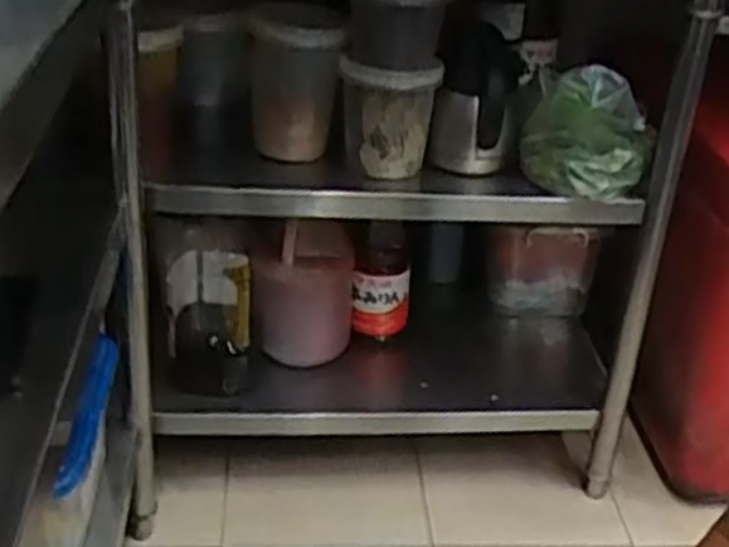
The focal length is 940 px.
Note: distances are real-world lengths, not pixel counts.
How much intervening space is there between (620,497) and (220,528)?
0.621m

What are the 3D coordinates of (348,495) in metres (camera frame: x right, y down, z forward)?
(-0.025, 0.340, 1.435)

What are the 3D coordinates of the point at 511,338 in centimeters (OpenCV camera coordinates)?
(27.9, 12.3, 176.5)

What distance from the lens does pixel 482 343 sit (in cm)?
173.9

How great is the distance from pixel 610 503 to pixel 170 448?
2.242ft

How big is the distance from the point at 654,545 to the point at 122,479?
2.596 feet

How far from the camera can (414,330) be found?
1.664 m

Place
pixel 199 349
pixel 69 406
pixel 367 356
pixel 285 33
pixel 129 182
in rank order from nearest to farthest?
pixel 129 182
pixel 69 406
pixel 285 33
pixel 199 349
pixel 367 356

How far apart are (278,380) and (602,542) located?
54.9cm

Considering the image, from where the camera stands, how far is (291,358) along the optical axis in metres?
1.534

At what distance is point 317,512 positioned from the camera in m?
1.402

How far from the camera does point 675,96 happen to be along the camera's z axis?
121.4cm

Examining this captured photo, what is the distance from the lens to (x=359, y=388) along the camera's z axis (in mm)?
1626

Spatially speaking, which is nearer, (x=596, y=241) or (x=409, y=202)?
(x=409, y=202)

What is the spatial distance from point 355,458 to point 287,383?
0.520 ft

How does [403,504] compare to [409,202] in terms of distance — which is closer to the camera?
[409,202]

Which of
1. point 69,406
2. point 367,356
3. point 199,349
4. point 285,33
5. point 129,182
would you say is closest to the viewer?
point 129,182

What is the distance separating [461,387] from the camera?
177.3cm

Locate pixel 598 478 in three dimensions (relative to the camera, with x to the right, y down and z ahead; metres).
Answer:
(0.369, 0.322, 1.466)

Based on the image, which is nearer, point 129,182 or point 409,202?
point 129,182

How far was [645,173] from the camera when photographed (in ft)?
4.184

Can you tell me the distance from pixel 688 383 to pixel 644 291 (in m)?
0.181

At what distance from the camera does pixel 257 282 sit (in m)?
1.366
